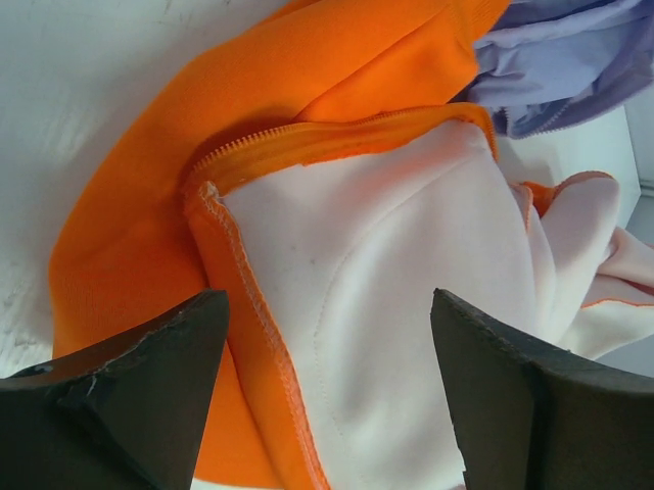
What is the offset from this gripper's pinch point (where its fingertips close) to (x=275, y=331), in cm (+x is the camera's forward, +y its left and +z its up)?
(1.0, 2.1, -1.5)

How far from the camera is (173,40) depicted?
16.6 centimetres

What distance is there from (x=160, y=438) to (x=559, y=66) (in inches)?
11.71

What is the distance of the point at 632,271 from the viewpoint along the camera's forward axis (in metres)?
0.34

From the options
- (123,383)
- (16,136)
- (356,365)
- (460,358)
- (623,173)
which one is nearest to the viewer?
(123,383)

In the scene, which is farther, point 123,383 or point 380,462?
point 380,462

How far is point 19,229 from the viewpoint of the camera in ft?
0.50

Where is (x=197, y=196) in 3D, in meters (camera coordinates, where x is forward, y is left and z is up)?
(0.158, 0.051, 0.021)

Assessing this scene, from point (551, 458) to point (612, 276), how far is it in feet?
1.16

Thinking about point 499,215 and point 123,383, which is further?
point 499,215

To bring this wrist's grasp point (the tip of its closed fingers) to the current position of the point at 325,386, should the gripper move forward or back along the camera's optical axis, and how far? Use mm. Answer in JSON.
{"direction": "forward", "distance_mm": 28}

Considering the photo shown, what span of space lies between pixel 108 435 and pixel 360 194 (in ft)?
0.50

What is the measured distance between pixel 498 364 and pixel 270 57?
0.13 m

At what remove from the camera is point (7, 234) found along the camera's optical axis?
0.15 meters

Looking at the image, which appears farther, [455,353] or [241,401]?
[241,401]

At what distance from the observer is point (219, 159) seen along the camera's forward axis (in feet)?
0.52

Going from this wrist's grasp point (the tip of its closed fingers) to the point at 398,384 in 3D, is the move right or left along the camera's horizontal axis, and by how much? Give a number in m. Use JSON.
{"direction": "right", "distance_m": 0.034}

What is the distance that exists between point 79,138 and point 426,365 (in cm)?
18.5

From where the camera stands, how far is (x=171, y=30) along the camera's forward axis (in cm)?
16.4

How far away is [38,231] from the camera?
156 mm

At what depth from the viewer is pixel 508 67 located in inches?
9.88

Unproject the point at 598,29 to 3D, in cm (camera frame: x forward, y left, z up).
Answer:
(26.1, -17.8, 14.5)

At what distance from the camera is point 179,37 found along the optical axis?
0.549ft

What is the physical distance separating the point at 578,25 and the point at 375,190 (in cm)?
17.2

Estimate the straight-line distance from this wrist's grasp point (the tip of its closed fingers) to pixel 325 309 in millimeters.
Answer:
27

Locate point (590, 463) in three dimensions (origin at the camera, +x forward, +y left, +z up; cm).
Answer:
(6.0, -4.0, -3.3)

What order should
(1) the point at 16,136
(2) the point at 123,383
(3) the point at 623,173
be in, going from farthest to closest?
(3) the point at 623,173
(1) the point at 16,136
(2) the point at 123,383
